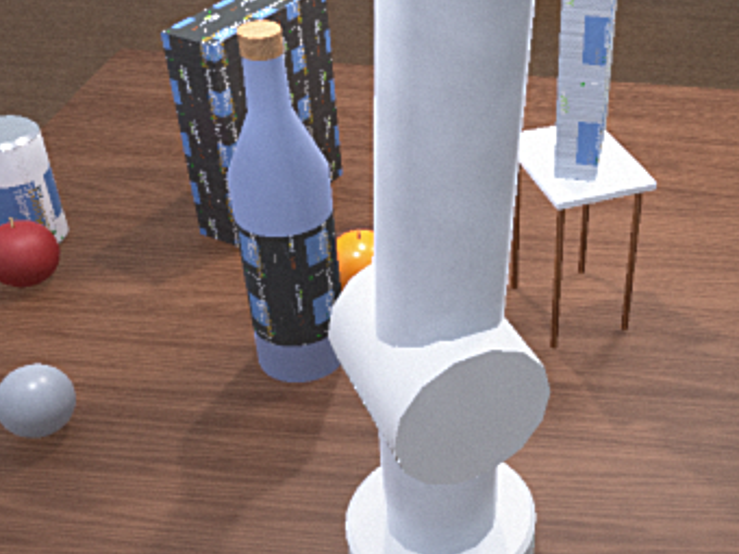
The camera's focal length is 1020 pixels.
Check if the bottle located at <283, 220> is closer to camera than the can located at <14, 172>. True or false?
true
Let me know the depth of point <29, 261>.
986 mm
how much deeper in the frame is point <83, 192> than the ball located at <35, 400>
329 mm
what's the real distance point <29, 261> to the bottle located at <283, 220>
312 mm
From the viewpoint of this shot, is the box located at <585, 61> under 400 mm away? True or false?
false
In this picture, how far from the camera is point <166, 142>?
1232 mm
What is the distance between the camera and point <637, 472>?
771 mm
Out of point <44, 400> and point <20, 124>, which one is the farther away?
point <20, 124>
